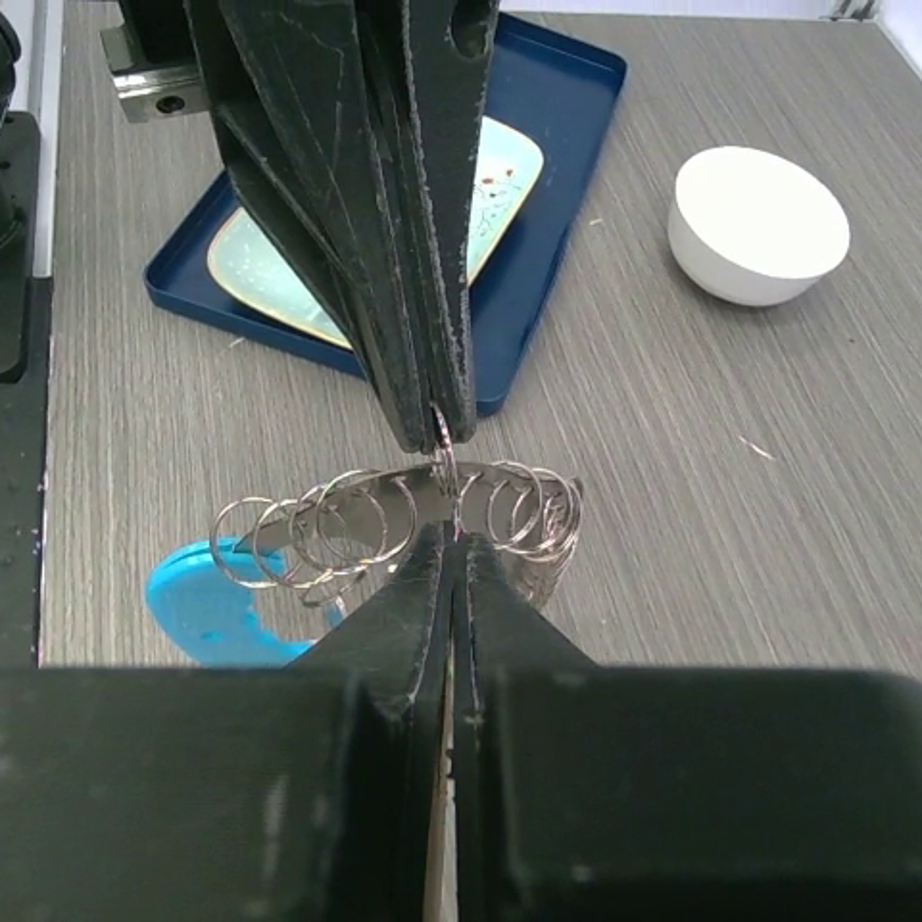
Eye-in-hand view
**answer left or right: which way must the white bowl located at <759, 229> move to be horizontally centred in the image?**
Left.

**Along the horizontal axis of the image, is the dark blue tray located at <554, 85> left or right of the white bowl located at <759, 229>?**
Left.

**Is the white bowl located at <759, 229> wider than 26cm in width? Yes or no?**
No.

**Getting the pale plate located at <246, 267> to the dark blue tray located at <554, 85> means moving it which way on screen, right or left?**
Right.

